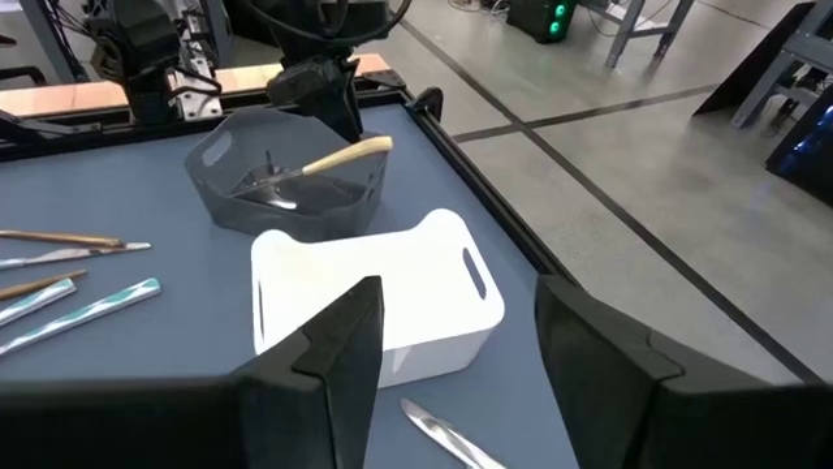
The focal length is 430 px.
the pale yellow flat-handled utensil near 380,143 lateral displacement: 5.1 centimetres left
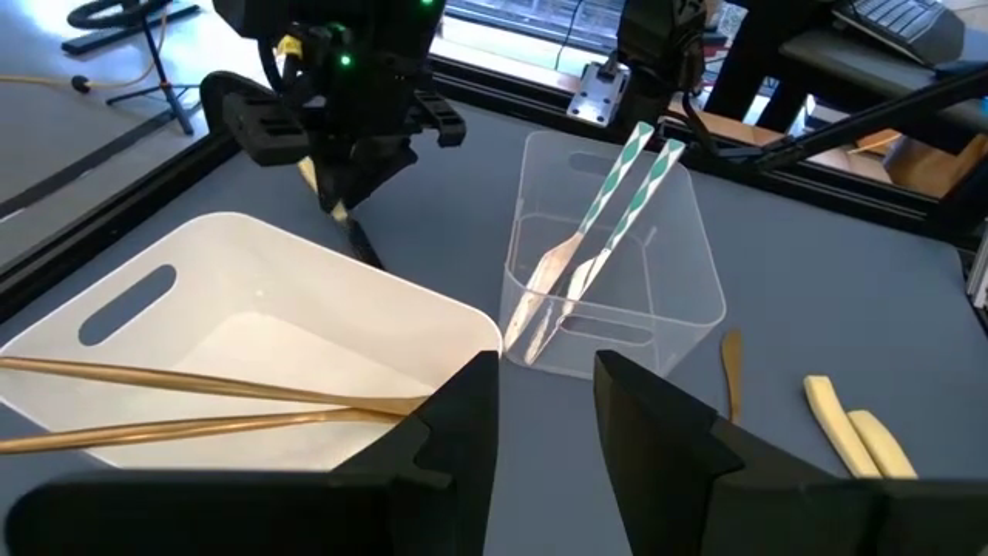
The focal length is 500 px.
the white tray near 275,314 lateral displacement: 16.1 centimetres left
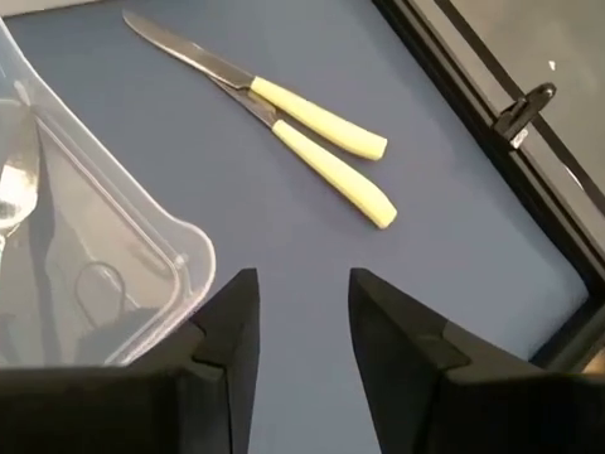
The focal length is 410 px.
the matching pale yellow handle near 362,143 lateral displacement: 6.1 centimetres right
